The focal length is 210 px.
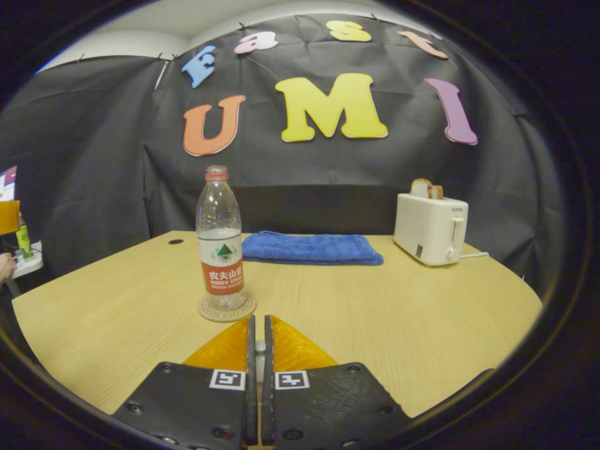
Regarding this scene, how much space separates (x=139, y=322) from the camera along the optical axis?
19.2cm

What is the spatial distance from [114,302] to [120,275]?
149mm

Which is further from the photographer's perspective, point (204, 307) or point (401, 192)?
point (401, 192)

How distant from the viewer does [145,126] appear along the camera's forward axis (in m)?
0.710

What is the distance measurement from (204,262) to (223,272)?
0.031m

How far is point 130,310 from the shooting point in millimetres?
214

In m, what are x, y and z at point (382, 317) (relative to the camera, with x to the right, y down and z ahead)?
(0.127, 0.148, 0.247)

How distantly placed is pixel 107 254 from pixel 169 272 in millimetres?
593

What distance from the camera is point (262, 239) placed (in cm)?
57.3

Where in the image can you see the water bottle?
(220, 240)

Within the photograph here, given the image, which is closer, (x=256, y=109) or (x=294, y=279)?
(x=294, y=279)

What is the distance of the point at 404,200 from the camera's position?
0.513 m

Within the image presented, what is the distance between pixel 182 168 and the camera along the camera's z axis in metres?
0.744

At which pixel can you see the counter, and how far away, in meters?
(392, 325), 0.226 meters

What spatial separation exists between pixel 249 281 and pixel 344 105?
2.253 feet

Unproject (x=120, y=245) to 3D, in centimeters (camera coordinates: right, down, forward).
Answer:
(-81.9, 10.8, 64.9)

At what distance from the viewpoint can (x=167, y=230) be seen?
826 millimetres

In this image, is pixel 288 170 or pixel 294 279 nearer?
pixel 294 279

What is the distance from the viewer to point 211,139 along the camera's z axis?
721 mm
